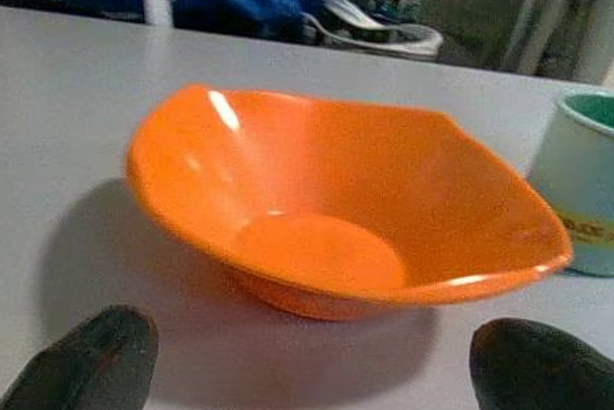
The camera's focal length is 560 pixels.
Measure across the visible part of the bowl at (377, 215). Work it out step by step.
Real size: about 17.3 cm
Opposite edges: (132, 188), (568, 236)
Size in the image = sqrt((568 - 132)^2 + (236 - 188)^2) = 439 px
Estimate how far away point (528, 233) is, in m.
0.24
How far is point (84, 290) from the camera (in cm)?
24.4
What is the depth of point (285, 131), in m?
0.31
